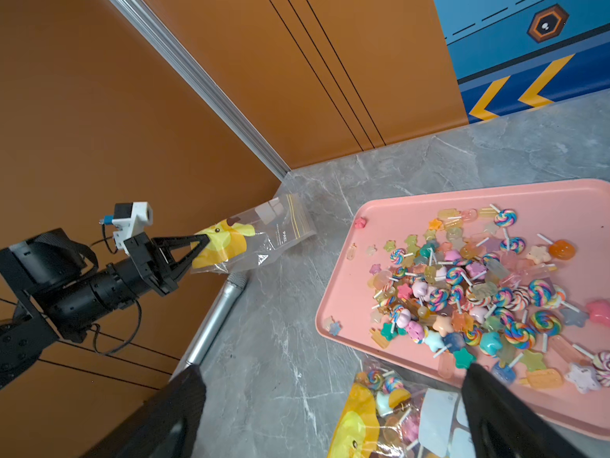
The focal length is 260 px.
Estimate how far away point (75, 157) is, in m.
0.57
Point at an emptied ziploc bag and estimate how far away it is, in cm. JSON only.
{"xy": [251, 238], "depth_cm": 48.5}
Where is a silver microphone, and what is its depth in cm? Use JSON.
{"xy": [233, 288], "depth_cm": 63.9}
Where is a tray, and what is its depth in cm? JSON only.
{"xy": [576, 210], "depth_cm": 32.9}
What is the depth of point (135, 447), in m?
0.06
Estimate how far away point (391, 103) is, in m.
0.59
